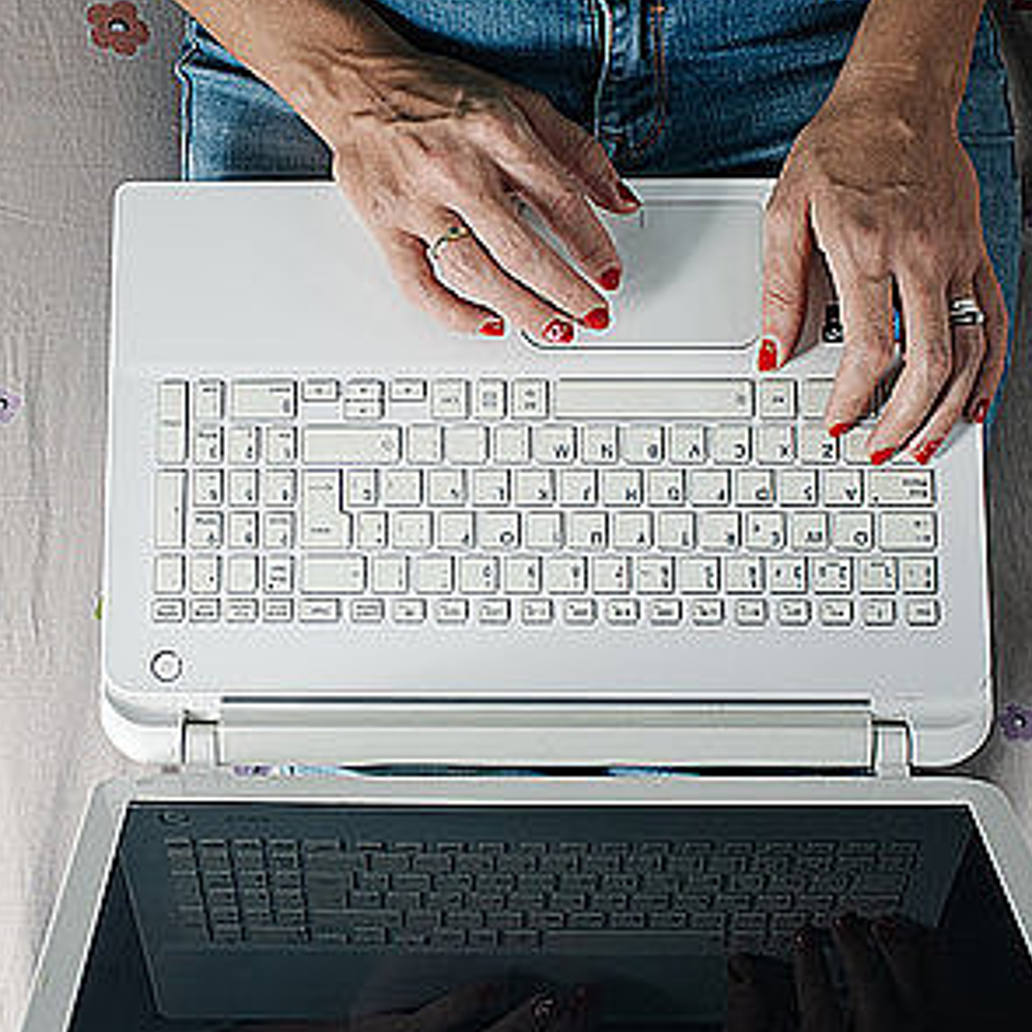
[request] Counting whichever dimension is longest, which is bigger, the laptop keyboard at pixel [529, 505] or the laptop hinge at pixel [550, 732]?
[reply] the laptop keyboard
